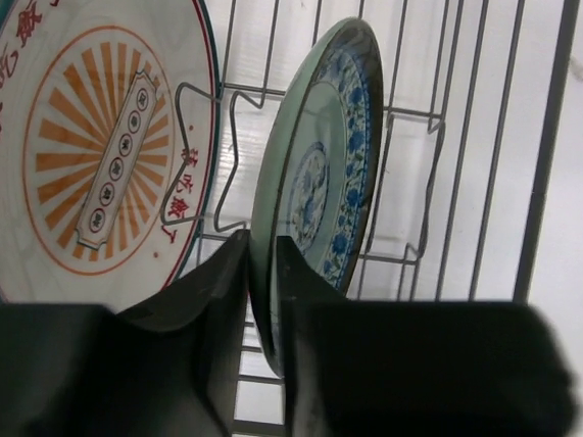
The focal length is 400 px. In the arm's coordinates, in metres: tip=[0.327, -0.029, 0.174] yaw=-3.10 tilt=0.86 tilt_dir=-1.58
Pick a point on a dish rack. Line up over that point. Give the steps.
Dish rack: pixel (476, 49)
Where the gripper would land: (261, 240)
Offset right in the picture ~ 0.171 m
Offset up in the picture ~ 0.129 m
Picture right, in the arm's axes = (cos(yaw), sin(yaw)) = (cos(-3.10), sin(-3.10)) = (-0.999, -0.042)
Picture up, in the arm's axes = (-sin(yaw), cos(yaw)) = (0.042, -0.999)
Move = offset right * picture right + offset up * picture up = 0.171 * (-0.999, -0.042) + 0.129 * (0.042, -0.999) = (-0.165, -0.136) m
New position = tip + move = (0.327, -0.029) + (-0.165, -0.136) = (0.162, -0.165) m
Length of the move = sqrt((-0.165)**2 + (-0.136)**2) = 0.214 m
Already lined up (within 0.02 m)? 0.214 >= 0.02, so no
